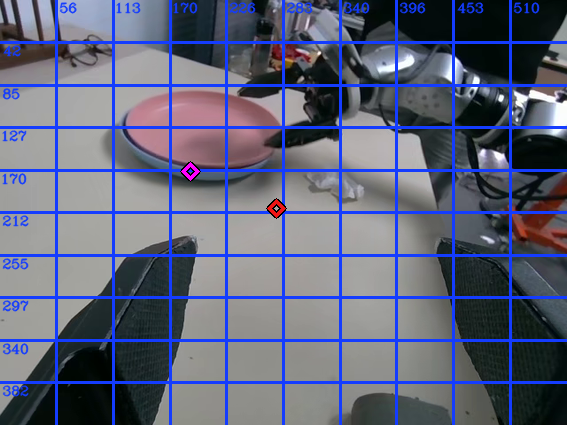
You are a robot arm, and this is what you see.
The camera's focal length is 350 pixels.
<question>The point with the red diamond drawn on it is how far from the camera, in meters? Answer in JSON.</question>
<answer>{"answer_m": 0.384}</answer>
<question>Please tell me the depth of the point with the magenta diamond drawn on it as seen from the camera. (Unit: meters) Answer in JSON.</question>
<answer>{"answer_m": 0.366}</answer>
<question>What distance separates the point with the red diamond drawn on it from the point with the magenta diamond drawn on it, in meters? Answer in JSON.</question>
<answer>{"answer_m": 0.100}</answer>
